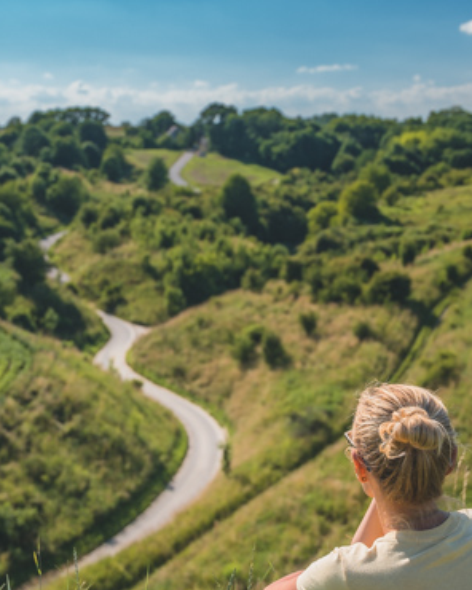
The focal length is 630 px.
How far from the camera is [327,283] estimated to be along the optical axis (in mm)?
50983

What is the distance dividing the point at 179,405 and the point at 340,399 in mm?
12050

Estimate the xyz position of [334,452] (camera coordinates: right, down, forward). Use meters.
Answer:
(4.98, 8.01, 30.57)

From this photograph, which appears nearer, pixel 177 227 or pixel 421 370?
pixel 421 370

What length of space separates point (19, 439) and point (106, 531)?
20.6 feet

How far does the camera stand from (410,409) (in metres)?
2.04

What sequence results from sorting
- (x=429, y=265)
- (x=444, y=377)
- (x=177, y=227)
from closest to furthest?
(x=444, y=377) → (x=429, y=265) → (x=177, y=227)

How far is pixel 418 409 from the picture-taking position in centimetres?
206

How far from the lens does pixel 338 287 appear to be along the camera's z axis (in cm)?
4883

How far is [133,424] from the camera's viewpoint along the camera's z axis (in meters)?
34.9

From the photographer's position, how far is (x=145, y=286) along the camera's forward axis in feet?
210

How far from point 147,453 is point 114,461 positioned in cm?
214

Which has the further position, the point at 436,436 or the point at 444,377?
the point at 444,377

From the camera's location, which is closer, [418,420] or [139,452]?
[418,420]

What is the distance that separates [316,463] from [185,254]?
39161mm

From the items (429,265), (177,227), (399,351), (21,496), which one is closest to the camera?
(21,496)

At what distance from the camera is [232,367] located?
45574mm

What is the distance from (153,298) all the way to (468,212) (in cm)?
3413

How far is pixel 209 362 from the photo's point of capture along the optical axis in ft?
156

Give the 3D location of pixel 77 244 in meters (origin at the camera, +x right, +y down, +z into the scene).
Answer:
(-18.14, -5.29, 75.28)

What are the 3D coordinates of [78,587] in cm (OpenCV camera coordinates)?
(-67, 126, 259)

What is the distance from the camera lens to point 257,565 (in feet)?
71.6

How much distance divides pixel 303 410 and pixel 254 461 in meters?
5.19
